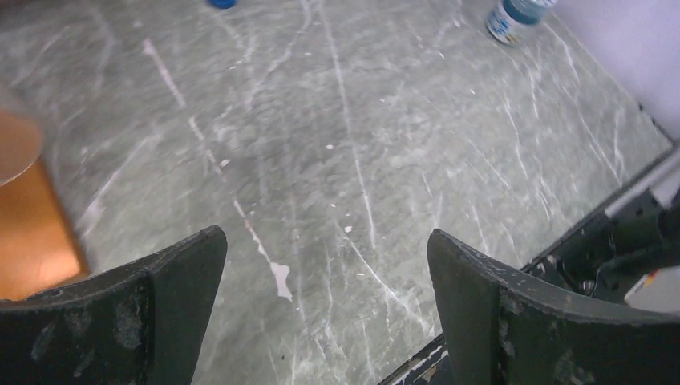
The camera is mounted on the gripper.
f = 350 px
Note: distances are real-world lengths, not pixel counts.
I'd like to know the distance between point (440, 224) and point (488, 141). A rough figure will do.
140 mm
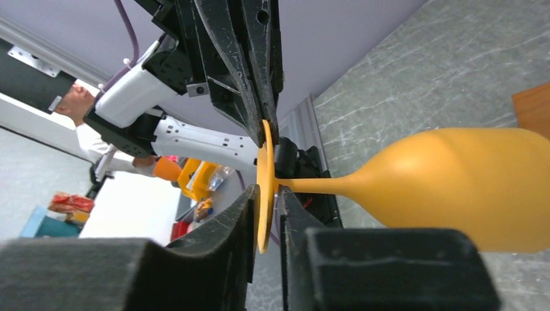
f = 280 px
I'd like to know the distance between the bowl at (454, 188) and point (410, 159). A rough figure will do.
27 mm
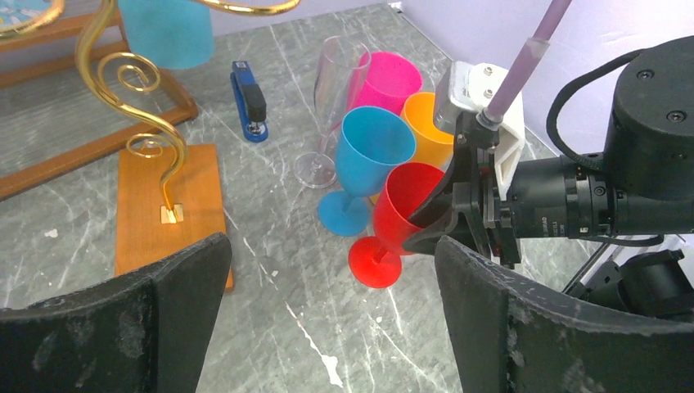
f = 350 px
I'd like to know the distance between point (382, 76) and point (91, 128). A rough figure will do.
409 mm
